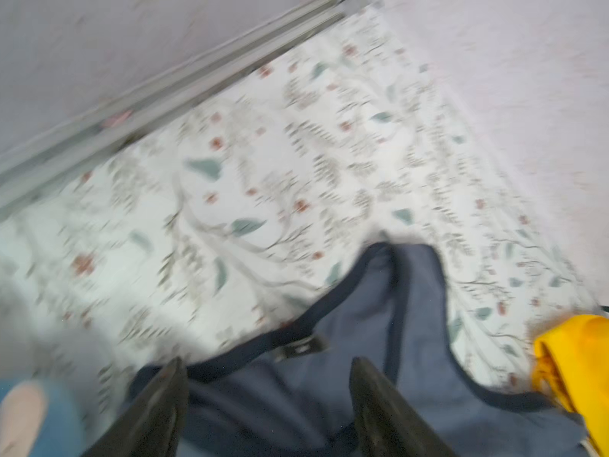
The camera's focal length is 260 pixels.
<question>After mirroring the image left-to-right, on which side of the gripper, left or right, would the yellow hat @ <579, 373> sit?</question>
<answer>Left</answer>
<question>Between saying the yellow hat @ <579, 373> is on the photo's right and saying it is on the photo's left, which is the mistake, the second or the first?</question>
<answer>The second</answer>
